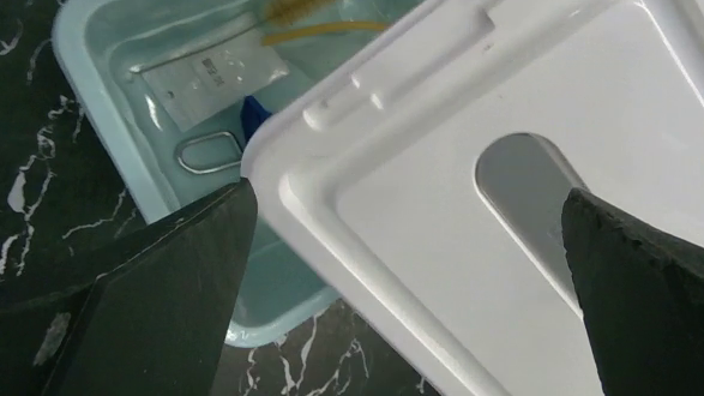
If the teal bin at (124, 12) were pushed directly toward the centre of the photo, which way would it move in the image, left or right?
Right.

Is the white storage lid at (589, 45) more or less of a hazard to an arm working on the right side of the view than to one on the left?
More.

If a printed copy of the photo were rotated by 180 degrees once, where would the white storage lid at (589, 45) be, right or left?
Left.

